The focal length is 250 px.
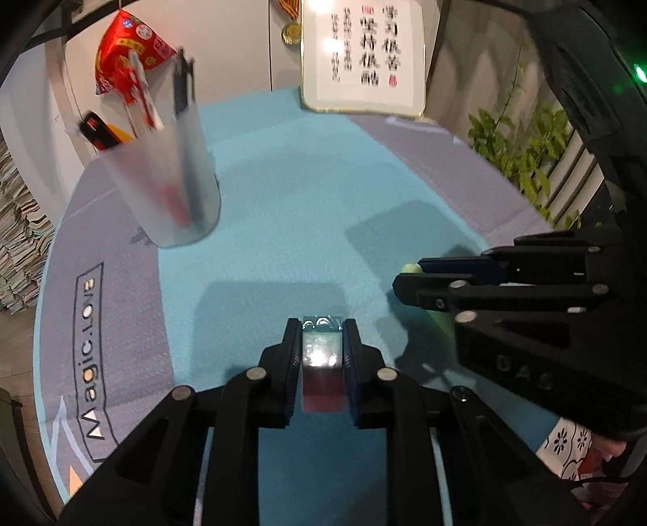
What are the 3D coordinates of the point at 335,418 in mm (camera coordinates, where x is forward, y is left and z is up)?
(112, -5, -81)

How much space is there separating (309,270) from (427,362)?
0.094 m

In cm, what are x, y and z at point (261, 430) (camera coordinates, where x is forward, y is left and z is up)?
(10.5, 3.3, -8.7)

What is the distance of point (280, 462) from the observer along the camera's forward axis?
0.314 ft

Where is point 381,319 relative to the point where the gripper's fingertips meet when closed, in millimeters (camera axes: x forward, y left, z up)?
(15, -35, 1)

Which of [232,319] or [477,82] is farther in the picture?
[477,82]

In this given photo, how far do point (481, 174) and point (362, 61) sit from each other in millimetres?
232

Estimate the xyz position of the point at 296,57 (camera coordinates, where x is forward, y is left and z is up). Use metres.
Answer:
(0.472, 0.074, 0.533)

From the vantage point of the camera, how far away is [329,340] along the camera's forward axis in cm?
11.4

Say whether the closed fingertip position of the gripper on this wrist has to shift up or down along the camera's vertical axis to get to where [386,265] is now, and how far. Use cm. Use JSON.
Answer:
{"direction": "up", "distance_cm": 3.4}

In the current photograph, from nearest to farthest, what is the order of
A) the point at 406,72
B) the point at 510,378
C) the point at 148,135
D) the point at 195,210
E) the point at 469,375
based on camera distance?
the point at 510,378 → the point at 148,135 → the point at 469,375 → the point at 195,210 → the point at 406,72

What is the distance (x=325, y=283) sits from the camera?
158mm

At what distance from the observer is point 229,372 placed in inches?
4.79

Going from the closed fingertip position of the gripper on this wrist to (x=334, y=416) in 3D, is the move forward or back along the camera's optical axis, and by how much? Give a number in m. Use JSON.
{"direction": "back", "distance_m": 0.018}

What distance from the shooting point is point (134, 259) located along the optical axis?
159 millimetres

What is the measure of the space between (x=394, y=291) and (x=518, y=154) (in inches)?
26.64

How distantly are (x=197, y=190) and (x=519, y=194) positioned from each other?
0.352 m

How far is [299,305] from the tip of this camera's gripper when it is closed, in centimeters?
2.5

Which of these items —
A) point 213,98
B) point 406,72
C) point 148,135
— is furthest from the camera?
point 213,98

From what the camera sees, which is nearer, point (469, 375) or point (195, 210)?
point (469, 375)

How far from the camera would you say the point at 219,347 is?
12.9cm

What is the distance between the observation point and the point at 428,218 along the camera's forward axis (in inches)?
7.77

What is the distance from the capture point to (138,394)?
0.104 m

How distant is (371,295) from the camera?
15.4 cm

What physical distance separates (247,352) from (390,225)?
13.8 cm

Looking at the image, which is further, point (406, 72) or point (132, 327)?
point (406, 72)

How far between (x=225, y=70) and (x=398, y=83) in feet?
1.407
